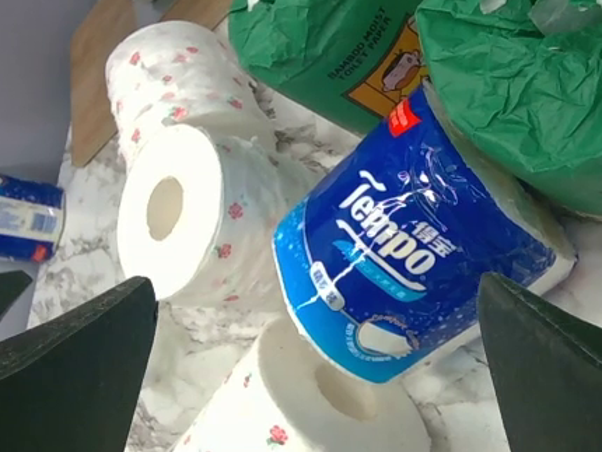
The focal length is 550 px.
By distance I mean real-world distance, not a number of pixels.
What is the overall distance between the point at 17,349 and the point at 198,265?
0.204m

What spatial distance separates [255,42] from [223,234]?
10.2 centimetres

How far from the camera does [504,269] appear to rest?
219 millimetres

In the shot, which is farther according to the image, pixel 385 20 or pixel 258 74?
pixel 258 74

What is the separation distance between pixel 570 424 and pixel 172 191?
11.22 inches

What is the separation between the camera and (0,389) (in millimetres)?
83

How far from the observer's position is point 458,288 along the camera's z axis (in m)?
0.225

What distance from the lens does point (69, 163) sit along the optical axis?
74.6 cm

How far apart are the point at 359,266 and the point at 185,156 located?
5.56 inches

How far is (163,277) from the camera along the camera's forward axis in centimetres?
32.1

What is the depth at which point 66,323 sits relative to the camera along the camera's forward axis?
110 mm

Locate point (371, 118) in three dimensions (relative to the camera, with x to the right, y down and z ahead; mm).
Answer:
(40, -61, 310)

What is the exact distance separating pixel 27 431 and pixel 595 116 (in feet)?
0.543

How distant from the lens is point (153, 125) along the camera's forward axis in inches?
14.97

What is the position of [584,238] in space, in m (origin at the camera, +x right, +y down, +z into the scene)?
(0.143, 0.006, 0.268)

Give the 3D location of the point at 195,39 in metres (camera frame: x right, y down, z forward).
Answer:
(-0.082, -0.145, 0.431)

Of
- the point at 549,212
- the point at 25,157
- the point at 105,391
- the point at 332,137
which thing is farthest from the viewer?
the point at 25,157

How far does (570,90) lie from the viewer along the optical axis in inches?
6.65

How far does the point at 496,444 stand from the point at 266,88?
0.330 meters

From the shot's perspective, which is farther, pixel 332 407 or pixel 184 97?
pixel 184 97

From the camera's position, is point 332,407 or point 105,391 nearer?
point 105,391

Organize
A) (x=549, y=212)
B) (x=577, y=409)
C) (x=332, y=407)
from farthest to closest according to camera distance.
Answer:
(x=332, y=407) → (x=549, y=212) → (x=577, y=409)

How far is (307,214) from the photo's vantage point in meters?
0.269
